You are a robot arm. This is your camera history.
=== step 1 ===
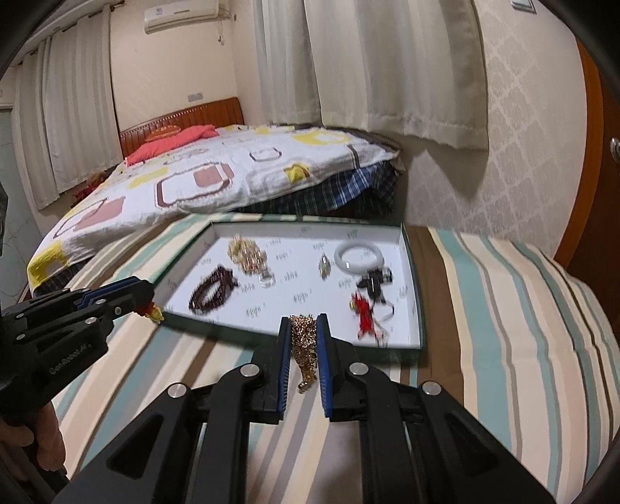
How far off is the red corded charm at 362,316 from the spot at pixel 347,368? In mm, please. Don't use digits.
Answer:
one hundred seventy-five millimetres
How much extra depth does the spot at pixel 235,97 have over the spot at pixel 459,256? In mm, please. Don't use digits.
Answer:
one thousand seven hundred eighty-seven millimetres
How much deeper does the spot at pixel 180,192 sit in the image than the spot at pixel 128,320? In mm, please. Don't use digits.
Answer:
three hundred fifty-nine millimetres
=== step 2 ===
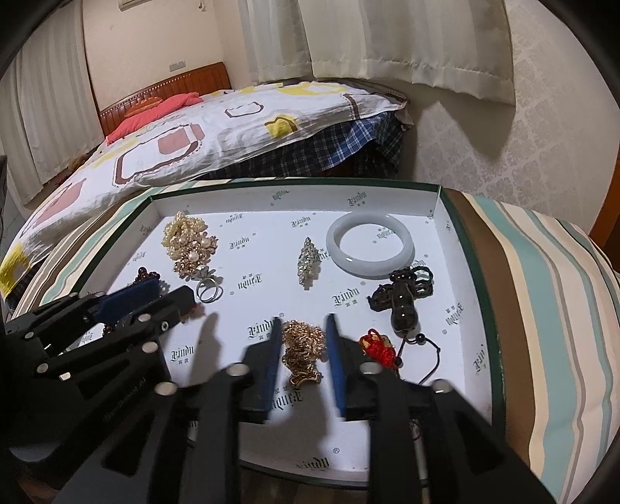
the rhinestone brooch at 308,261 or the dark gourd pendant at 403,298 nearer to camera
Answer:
the dark gourd pendant
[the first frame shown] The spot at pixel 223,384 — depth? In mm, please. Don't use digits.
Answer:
sixty-five millimetres
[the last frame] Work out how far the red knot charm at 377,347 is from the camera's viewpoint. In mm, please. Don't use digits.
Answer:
one hundred fourteen millimetres
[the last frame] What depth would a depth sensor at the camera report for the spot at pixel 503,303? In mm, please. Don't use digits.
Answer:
one hundred twenty-nine millimetres
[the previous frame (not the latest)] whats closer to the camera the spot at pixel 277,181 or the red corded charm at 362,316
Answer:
the red corded charm at 362,316
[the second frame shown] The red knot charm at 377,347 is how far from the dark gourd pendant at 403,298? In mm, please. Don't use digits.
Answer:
thirty-five millimetres
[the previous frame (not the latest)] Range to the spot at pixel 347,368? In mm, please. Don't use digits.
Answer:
seventy-seven millimetres
